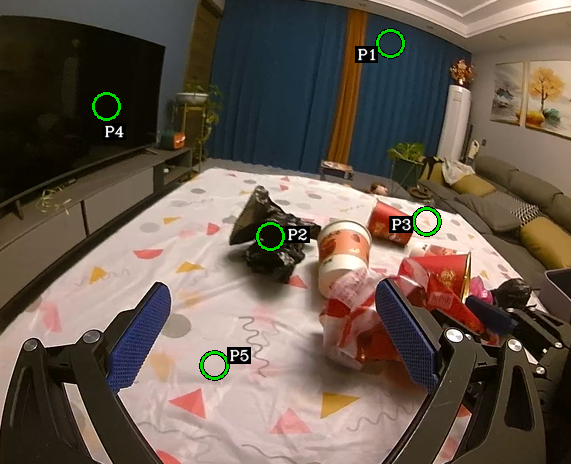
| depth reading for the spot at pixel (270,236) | 305 mm. |
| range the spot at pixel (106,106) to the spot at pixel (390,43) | 3259 mm. |
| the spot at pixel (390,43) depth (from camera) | 2401 mm. |
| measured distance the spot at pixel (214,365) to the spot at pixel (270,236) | 168 mm. |
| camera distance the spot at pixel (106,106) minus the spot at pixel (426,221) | 543 mm. |
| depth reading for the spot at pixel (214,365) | 179 mm. |
